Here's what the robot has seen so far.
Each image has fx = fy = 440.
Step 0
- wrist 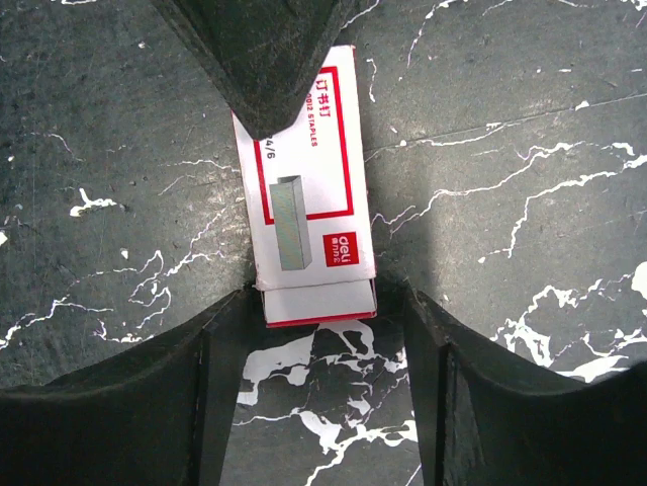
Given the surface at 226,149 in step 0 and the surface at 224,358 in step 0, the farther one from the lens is the surface at 226,149 in step 0.
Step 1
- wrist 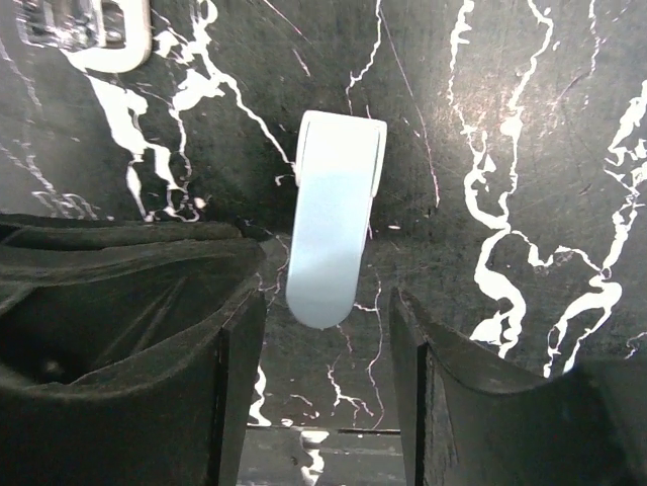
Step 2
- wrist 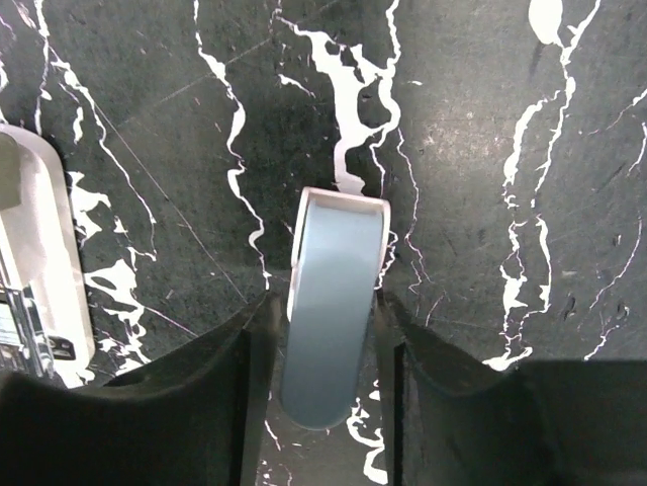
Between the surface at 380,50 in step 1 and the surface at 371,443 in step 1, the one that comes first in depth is the surface at 380,50 in step 1.
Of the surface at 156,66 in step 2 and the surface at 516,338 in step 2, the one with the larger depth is the surface at 516,338 in step 2.
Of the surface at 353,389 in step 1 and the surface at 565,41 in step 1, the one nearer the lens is the surface at 565,41 in step 1.
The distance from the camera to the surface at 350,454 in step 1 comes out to 26.5 centimetres.
